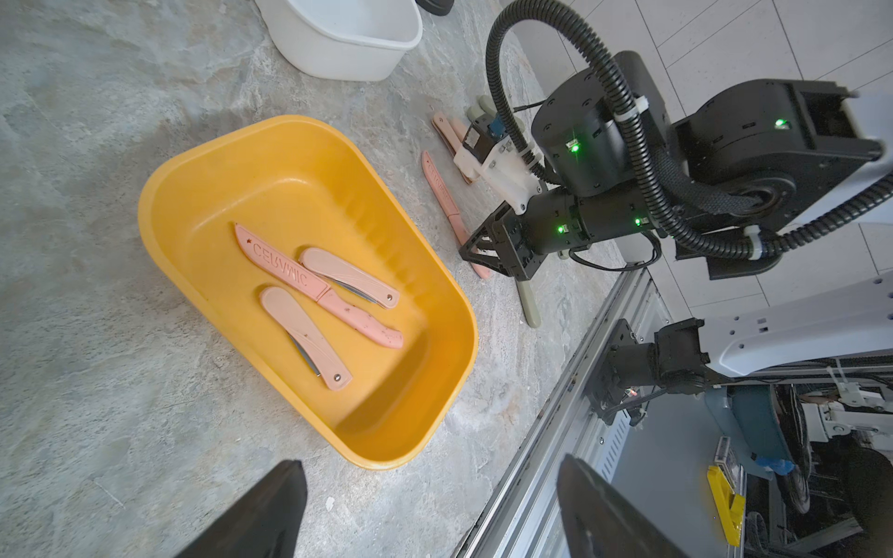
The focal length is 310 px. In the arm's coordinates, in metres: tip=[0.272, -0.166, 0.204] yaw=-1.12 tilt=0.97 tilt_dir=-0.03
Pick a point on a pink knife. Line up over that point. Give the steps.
Pink knife: pixel (271, 260)
Where the gripper would land: (296, 434)
Offset right in the image ≈ -0.040 m
Offset up in the image ≈ 0.124 m
Image right, in the arm's axes = (cos(yaw), sin(yaw)) = (cos(-1.12), sin(-1.12)) = (0.436, -0.900)
Image up, in the arm's axes = (-sin(yaw), cos(yaw)) = (0.900, 0.436)
Move = offset right × image right + offset up × image up = -0.040 × (0.436, -0.900) + 0.124 × (0.900, 0.436) = (0.094, 0.090) m
Goal = tip + move = (0.272, -0.166) + (0.094, 0.090) = (0.366, -0.076) m
Distance to move = √(0.094² + 0.090²) = 0.130 m
Lined up before moving (within 0.02 m)? 0.130 ≥ 0.02, so no
